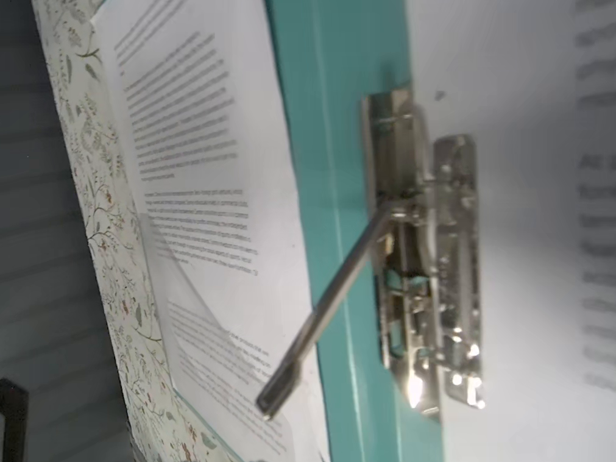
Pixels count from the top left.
what depth is the surface at column 19, row 355 at
Round it. Write numbers in words. -> Twenty inches.
Out of the small silver metal clip at column 428, row 257 and the surface at column 273, row 460, which one is the farther away? -> The surface at column 273, row 460.
Between the surface at column 148, row 278 and the surface at column 502, row 261, which is at greater depth? -> The surface at column 148, row 278.
Give me the direct distance from the surface at column 19, row 355 to the small silver metal clip at column 428, row 257. Round it. Write numbers in words. -> Twenty-four inches.
Distance, the surface at column 502, row 261 to the surface at column 22, row 199? Round it. Write numbers in words. -> Twenty-three inches.
what is distance of the surface at column 25, row 377 to the camera
Round it. Write numbers in words. -> Twenty inches.
Am I right that the surface at column 424, row 394 is closer to the camera than the surface at column 22, row 199, or not? Answer yes or no. -> Yes.
